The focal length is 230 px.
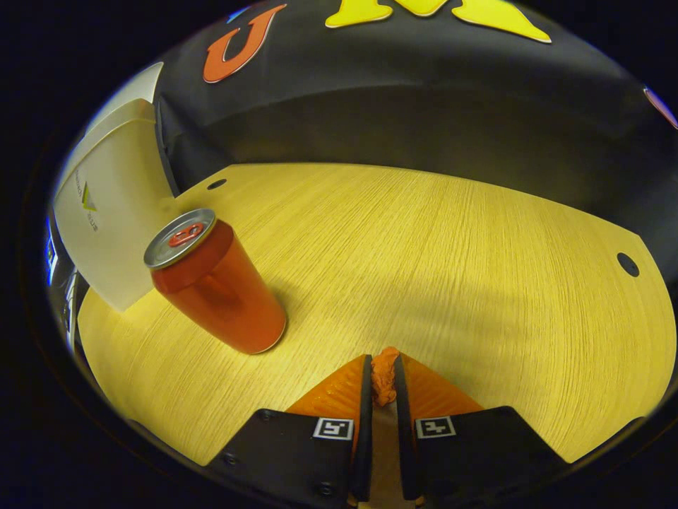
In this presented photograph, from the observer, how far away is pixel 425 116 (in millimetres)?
269

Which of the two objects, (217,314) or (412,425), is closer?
(412,425)

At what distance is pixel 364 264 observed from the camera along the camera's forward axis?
21.5 cm

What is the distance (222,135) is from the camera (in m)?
0.463

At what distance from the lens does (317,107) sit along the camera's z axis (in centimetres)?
33.0

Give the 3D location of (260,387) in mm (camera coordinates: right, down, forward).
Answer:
(-65, 110, 136)

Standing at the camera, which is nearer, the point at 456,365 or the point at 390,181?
the point at 456,365

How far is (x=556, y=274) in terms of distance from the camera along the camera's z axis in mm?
155

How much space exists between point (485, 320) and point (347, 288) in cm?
12.1

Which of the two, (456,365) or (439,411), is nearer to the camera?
(439,411)

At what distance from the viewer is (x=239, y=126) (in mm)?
427

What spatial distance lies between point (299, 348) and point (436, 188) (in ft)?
1.009

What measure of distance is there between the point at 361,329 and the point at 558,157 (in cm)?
39.1

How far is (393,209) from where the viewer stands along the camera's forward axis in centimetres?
27.8

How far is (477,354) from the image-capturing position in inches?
4.98

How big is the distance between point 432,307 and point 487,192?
0.259m

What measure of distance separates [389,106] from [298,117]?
0.184 meters

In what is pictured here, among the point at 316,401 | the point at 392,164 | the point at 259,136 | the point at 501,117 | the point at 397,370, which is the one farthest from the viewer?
the point at 259,136

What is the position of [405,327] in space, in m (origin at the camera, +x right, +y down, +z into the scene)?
(0.048, 0.063, 0.158)

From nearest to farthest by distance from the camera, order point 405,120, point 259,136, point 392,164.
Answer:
point 405,120 < point 392,164 < point 259,136

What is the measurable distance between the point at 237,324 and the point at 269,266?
113 millimetres

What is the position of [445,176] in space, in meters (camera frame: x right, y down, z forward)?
(0.178, -0.157, 0.342)

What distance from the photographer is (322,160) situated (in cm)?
44.6
